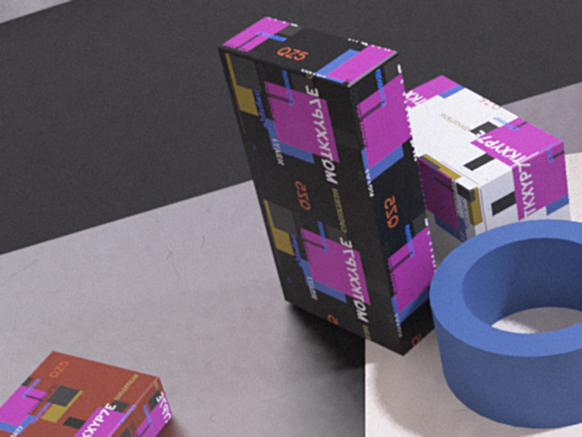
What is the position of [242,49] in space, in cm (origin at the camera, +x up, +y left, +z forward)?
(8.6, 2.5, 64.4)

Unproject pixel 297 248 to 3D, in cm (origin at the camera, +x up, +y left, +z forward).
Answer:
(-1.7, -0.4, 70.4)

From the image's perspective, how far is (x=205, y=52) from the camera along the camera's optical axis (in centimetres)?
282.9

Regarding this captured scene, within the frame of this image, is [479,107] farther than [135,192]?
No

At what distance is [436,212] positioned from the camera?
0.718 meters

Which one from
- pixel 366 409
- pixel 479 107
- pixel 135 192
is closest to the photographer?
pixel 366 409

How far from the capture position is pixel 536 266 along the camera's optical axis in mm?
680

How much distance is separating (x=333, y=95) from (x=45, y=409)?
9.01 inches

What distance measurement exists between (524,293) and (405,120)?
0.130 metres

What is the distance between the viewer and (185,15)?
3.009m

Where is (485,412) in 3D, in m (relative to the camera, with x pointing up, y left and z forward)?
(-0.097, -0.097, 0.635)

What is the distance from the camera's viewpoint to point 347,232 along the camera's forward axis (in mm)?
659

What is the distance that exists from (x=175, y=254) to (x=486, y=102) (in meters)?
0.222

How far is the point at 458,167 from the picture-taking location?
69.2 cm

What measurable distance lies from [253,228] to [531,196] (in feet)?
0.653

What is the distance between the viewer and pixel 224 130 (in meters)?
2.529

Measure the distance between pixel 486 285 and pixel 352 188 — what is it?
9.9 centimetres

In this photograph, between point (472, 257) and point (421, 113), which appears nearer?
point (472, 257)

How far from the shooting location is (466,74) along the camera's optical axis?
2.514 m

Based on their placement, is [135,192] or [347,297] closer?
[347,297]

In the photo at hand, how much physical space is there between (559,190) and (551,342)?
0.434 ft

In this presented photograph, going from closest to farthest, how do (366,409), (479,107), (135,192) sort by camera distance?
(366,409), (479,107), (135,192)

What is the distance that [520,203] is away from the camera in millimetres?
696
